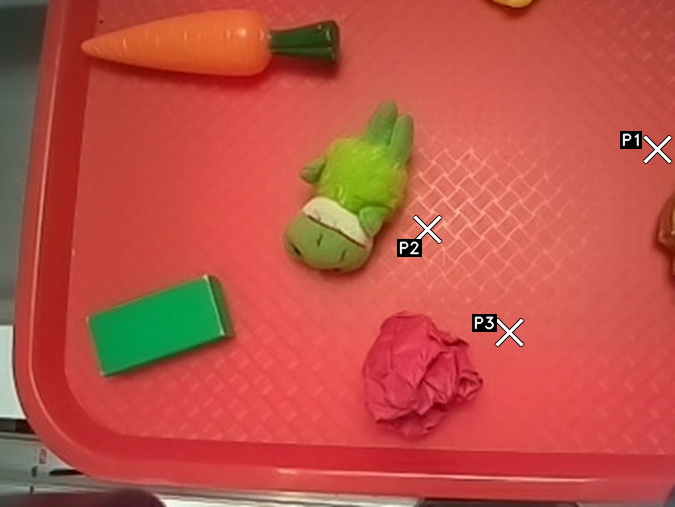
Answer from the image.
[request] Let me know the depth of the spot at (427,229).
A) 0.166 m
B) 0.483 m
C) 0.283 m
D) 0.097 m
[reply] C
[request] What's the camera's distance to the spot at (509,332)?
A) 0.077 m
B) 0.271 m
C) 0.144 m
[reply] B
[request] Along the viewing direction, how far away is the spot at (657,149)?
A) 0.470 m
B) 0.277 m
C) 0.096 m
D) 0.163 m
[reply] B
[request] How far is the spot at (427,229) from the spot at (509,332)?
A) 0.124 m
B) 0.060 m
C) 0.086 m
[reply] B
